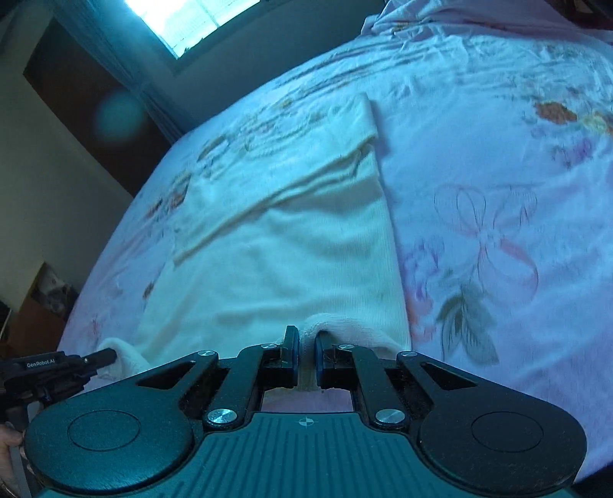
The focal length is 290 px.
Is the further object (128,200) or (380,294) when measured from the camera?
(128,200)

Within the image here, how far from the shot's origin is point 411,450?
0.045m

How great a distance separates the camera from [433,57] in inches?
17.64

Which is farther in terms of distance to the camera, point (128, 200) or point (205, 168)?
point (128, 200)

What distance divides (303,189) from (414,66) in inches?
15.92

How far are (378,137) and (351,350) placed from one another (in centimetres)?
34.2

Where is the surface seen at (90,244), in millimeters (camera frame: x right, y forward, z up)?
(-2014, 2119, 187)

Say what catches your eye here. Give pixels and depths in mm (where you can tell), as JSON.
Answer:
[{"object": "sheet", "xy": [499, 237], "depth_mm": 188}, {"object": "window", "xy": [184, 23]}]

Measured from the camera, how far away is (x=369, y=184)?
0.977ft

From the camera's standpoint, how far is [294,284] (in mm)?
278

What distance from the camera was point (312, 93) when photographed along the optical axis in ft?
2.121

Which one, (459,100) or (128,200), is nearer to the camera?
(459,100)

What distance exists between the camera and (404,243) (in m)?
0.238

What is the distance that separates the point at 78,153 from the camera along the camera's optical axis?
203.0 cm

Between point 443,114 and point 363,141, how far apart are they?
0.122 m

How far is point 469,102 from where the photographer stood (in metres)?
0.308

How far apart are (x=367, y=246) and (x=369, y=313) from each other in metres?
0.069

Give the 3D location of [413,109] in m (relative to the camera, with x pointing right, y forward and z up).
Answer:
(0.159, 0.360, 0.231)
